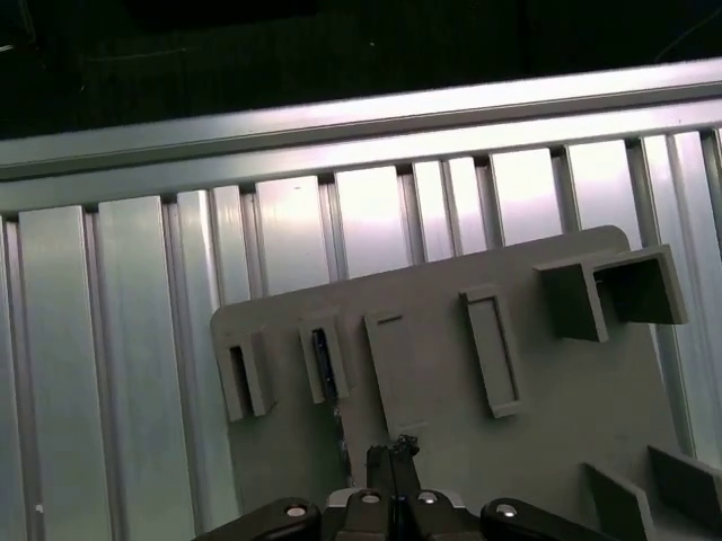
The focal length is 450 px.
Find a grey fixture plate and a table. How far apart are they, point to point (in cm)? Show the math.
Grey fixture plate: pixel (542, 395), depth ≈ 21.3 cm
Table: pixel (137, 339), depth ≈ 21.7 cm
Difference in the image plane ≈ 19.7 cm
Depth difference = 21.7 − 21.3 = 0.4 cm
Distance = √(difference in the image plane² + depth difference²) = √(19.7² + 0.4²) = 19.7 cm
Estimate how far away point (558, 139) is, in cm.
22.6
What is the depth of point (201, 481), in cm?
21.4
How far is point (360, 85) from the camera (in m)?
1.03
